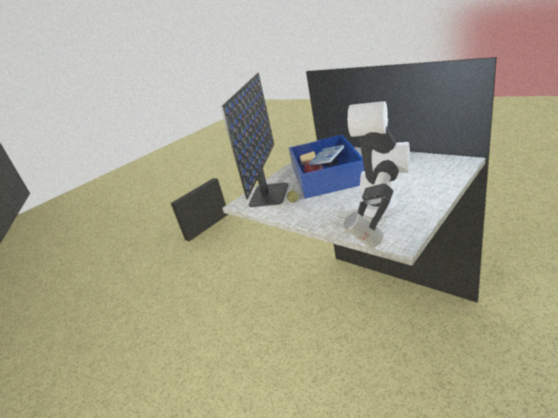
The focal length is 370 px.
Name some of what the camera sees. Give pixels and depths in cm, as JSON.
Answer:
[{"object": "cup", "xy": [307, 158], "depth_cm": 194.4}, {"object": "can", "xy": [363, 230], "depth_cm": 115.4}, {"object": "book", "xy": [326, 155], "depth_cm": 185.1}, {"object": "monitor", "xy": [252, 142], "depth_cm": 162.0}]

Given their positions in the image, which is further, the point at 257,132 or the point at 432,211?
the point at 257,132

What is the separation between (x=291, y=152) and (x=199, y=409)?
4.613 ft

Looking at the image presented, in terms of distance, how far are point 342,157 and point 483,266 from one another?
1209 millimetres

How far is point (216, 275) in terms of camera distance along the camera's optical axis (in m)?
2.872

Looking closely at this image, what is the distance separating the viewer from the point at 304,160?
6.385 ft

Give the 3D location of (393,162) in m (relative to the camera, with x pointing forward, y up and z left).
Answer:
(1.241, 0.155, -0.380)

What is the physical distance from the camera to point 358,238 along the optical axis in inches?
46.46

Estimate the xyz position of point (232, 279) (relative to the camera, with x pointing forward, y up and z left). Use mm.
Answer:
(2794, -526, 348)

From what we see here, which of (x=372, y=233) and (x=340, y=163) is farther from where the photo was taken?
(x=340, y=163)

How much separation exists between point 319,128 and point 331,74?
0.339 m

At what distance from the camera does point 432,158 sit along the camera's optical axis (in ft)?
5.967

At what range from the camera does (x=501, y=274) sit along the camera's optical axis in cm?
229.2

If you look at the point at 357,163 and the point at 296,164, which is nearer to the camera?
the point at 357,163

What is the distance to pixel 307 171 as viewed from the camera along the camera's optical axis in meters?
1.869

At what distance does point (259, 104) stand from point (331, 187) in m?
0.527

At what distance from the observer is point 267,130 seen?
189.2cm

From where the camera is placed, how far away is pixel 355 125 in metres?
1.228
